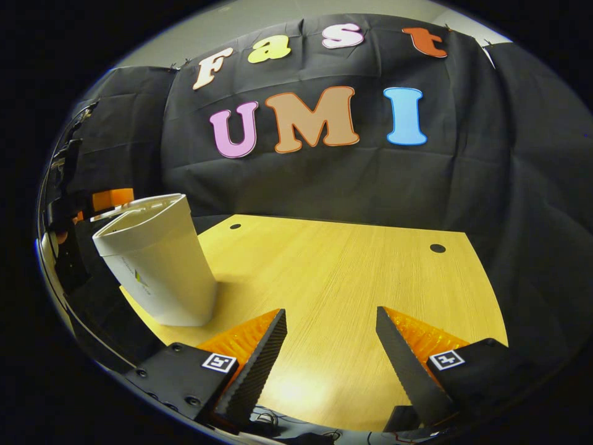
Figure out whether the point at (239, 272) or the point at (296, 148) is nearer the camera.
point at (239, 272)
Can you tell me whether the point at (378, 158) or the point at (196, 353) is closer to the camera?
point at (196, 353)
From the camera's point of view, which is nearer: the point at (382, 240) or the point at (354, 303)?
point at (354, 303)
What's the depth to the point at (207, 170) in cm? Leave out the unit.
103.6
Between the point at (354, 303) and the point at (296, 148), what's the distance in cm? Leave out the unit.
74.0
